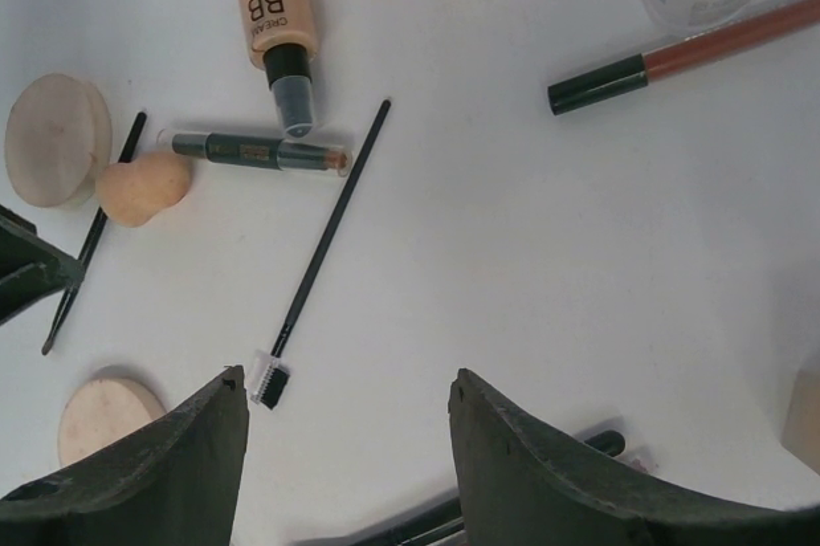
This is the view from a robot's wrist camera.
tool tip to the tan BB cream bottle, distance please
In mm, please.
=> 204
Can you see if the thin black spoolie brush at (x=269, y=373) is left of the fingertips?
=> yes
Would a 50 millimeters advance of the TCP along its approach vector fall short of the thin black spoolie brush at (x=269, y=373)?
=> yes
